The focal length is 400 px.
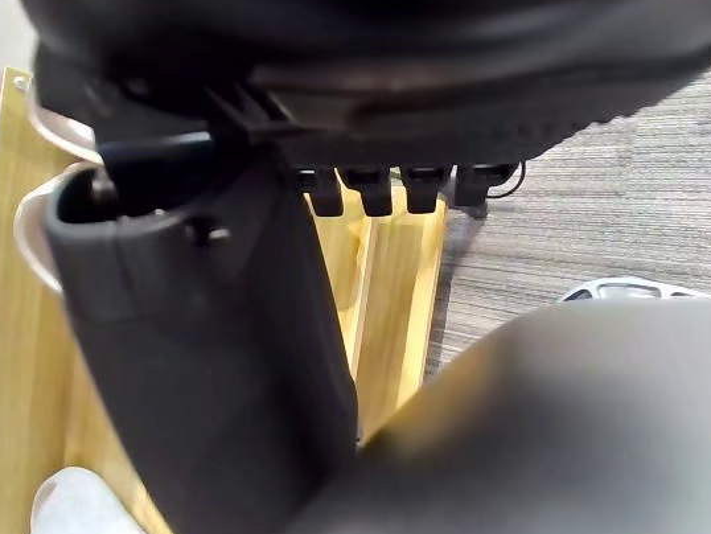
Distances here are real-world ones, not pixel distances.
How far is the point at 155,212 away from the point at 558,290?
0.567 metres

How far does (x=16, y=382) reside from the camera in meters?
0.355

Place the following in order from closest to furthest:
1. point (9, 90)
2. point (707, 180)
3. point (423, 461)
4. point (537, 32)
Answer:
point (537, 32) → point (423, 461) → point (9, 90) → point (707, 180)

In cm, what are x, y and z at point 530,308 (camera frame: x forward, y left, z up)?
(54.9, -25.1, -5.9)

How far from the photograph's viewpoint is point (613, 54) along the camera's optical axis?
0.153 ft

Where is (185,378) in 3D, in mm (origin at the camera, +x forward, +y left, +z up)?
(53, 22, -15)

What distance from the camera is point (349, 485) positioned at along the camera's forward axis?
63mm

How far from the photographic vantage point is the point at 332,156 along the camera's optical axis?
6.6cm

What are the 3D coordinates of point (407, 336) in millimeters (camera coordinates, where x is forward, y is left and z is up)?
(553, -75, -98)

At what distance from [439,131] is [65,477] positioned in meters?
0.438

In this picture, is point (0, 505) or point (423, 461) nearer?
point (423, 461)

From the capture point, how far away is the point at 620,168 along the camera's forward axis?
19.41 inches

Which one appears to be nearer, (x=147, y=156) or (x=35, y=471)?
(x=147, y=156)

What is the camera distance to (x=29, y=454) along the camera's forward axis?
0.367 meters

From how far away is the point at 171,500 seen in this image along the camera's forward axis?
2.52 inches

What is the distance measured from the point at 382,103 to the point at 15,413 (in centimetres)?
45.0

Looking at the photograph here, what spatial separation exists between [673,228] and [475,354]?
1.646ft

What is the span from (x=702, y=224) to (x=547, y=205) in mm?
174

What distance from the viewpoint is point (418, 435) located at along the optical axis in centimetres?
7.2

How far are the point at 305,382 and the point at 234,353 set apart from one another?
12 mm

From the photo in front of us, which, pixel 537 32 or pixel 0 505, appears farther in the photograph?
pixel 0 505

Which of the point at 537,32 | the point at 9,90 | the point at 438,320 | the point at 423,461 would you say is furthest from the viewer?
the point at 438,320

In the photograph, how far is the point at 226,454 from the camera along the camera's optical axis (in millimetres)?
56
